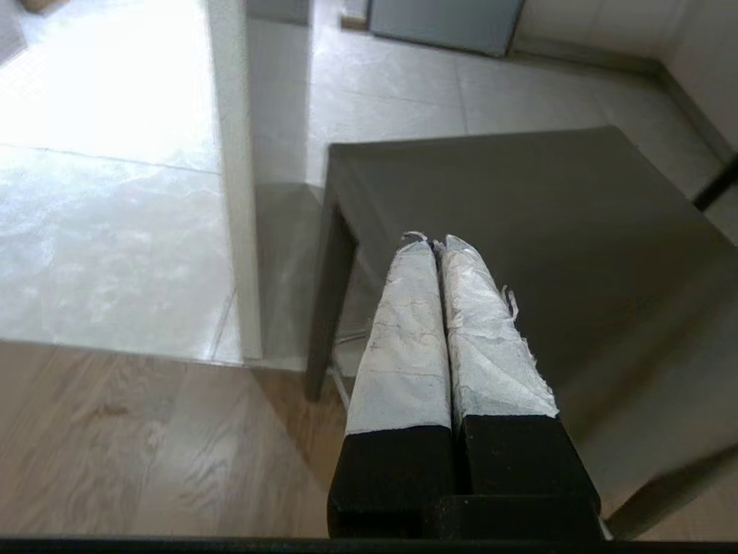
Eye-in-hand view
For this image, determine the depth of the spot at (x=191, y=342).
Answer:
1036 millimeters
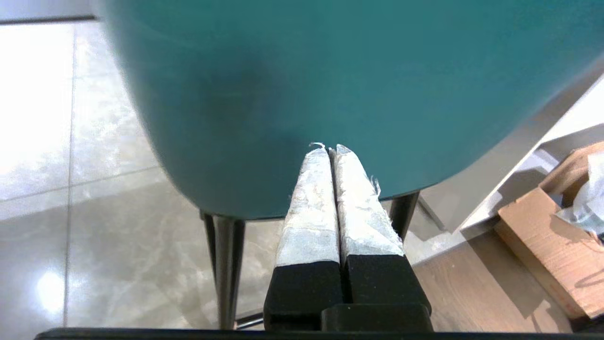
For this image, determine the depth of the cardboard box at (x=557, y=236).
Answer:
777 millimeters
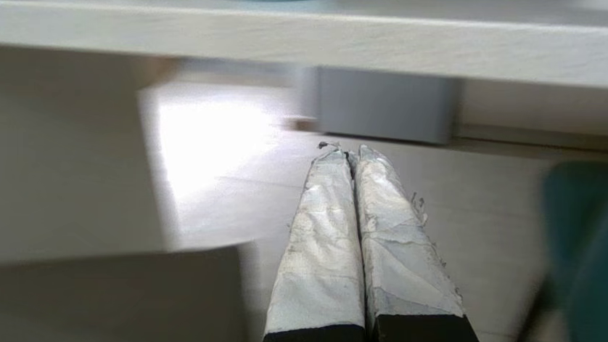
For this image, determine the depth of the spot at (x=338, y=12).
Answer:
358 millimeters
